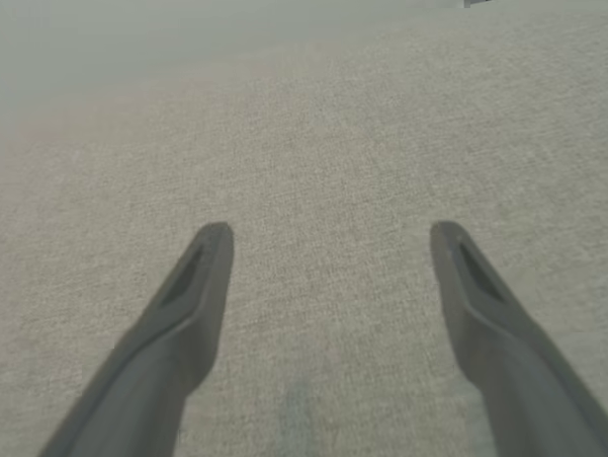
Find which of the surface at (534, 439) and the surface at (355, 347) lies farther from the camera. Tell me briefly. That's the surface at (355, 347).
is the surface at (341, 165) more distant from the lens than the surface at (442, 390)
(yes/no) yes
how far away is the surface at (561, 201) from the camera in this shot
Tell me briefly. About 6.2 inches from the camera.
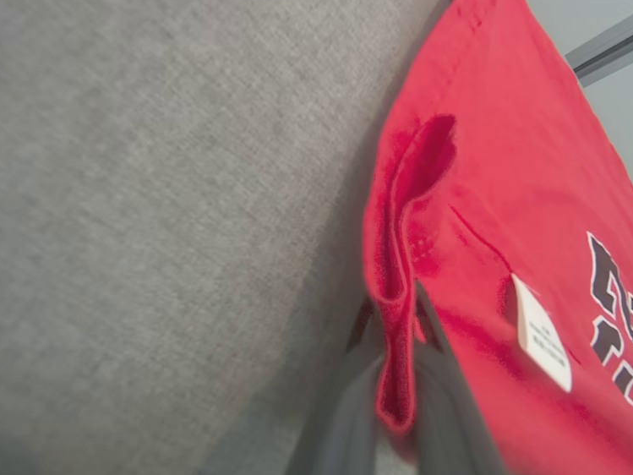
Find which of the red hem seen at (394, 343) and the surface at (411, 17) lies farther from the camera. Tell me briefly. That's the surface at (411, 17).
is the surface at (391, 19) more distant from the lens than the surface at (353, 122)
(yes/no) yes
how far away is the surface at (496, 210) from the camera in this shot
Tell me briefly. About 5.7 inches from the camera.
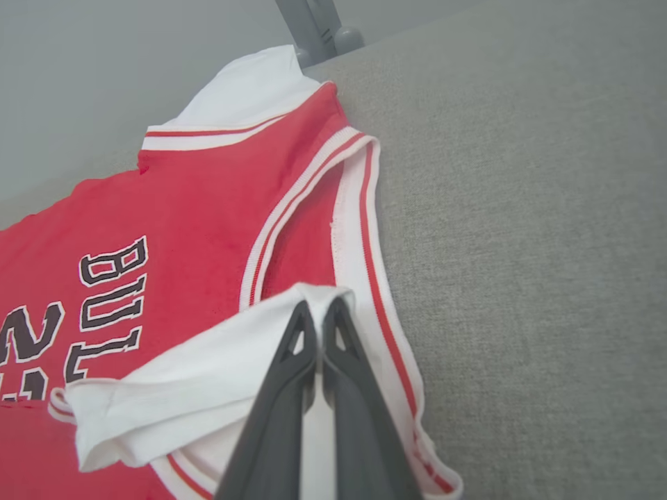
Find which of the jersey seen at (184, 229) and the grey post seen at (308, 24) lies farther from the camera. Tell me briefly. That's the grey post.
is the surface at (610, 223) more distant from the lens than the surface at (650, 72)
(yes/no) no
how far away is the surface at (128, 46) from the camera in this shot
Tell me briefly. About 20.1 inches from the camera.
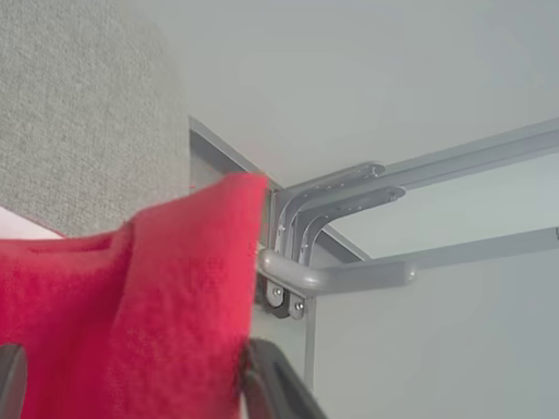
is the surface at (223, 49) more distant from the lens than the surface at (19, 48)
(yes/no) yes
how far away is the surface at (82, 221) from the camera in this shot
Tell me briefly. About 8.4 inches from the camera.
